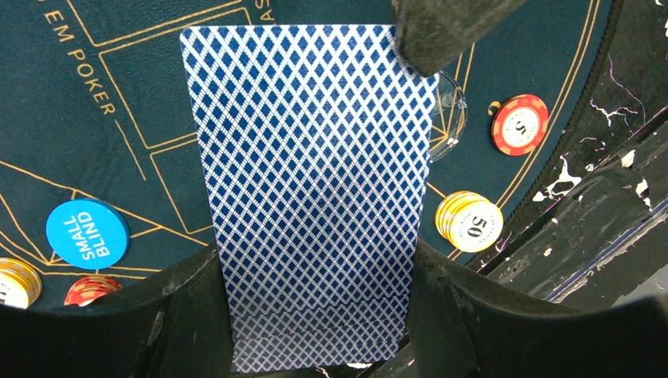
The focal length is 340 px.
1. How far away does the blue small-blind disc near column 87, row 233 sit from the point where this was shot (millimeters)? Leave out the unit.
221
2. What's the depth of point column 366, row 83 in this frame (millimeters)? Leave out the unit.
88
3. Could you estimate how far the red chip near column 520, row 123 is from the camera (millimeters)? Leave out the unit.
232
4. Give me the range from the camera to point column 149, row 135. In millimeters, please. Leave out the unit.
212
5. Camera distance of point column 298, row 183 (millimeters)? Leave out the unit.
97
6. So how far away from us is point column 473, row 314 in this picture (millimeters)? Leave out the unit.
67
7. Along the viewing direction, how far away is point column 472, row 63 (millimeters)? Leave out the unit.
222
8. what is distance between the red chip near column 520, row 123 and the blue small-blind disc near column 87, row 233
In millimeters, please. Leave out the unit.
300
